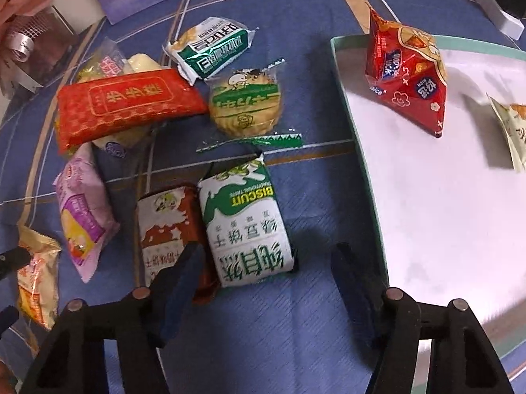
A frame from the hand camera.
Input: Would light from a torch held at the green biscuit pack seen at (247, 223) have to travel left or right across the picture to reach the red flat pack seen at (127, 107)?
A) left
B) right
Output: A
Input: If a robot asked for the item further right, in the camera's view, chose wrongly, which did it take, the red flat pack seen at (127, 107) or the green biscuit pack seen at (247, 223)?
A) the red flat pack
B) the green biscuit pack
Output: A
